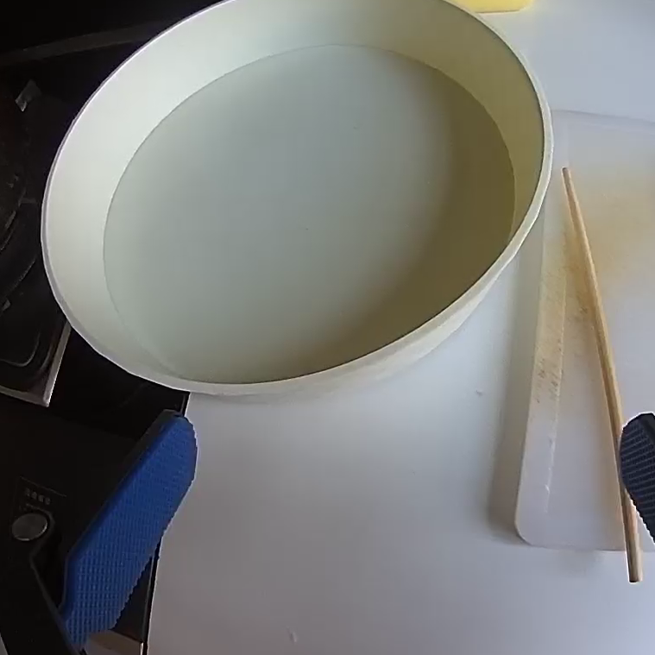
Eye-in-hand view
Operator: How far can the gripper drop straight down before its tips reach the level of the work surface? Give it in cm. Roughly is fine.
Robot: ~13 cm
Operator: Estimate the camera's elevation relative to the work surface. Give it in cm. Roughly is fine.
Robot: ~26 cm
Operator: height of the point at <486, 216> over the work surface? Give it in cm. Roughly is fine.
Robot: ~2 cm
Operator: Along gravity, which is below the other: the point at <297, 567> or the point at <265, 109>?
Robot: The point at <297, 567>
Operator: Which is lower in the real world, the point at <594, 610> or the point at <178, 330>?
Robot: The point at <594, 610>
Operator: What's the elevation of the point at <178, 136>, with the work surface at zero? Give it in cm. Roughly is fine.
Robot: ~3 cm
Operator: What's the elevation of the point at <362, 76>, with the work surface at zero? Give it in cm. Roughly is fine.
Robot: ~3 cm
